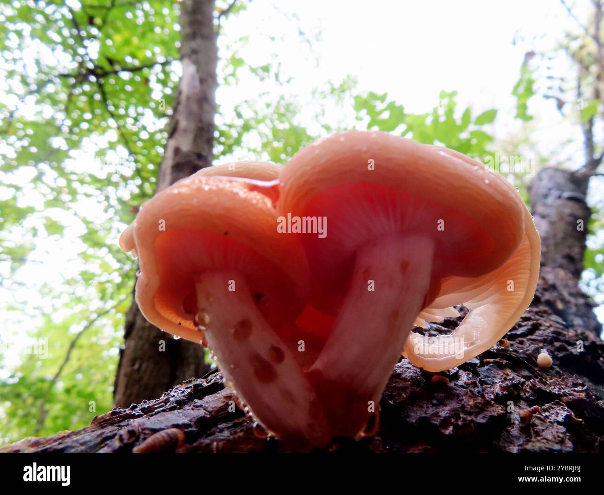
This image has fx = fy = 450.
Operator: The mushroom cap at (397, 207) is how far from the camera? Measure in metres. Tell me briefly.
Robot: The mushroom cap at (397, 207) appears at a camera distance of 0.089 metres.
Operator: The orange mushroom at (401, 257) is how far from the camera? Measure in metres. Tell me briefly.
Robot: The orange mushroom at (401, 257) appears at a camera distance of 0.091 metres.
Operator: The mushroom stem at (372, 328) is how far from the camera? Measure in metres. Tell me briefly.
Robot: The mushroom stem at (372, 328) appears at a camera distance of 0.087 metres.
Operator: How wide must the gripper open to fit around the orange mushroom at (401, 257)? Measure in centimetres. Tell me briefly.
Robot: The real-world width of the orange mushroom at (401, 257) is close to 5.3 centimetres.
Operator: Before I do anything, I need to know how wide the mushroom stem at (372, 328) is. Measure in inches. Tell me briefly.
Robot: Side to side, the width of the mushroom stem at (372, 328) is about 0.5 inches.
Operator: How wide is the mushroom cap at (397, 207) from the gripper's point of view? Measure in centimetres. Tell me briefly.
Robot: In reality, the mushroom cap at (397, 207) is 4.7 centimetres wide.
